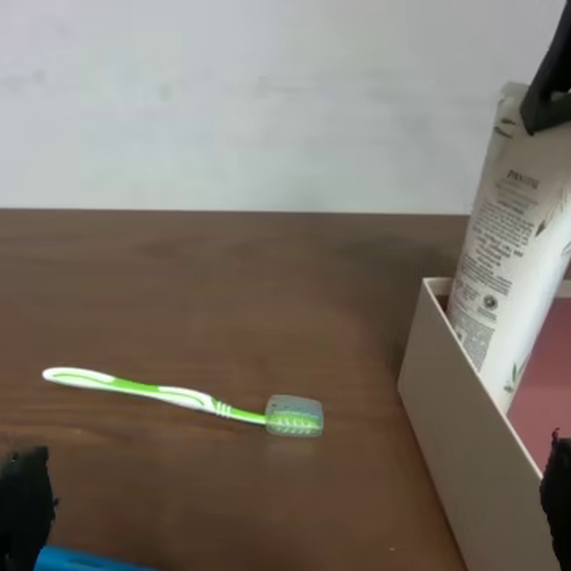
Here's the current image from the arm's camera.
Query: How big is the gap between the gripper tips and the white tube located at x=546, y=168?
Result: 202 mm
Query: How far apart sideways are the gripper tips and the green-and-white toothbrush located at x=292, y=419, and in what direction?
Result: Right 4 mm
Query: How far must I push the gripper forward so the fingertips line up with the green-and-white toothbrush located at x=292, y=419?
Result: 179 mm
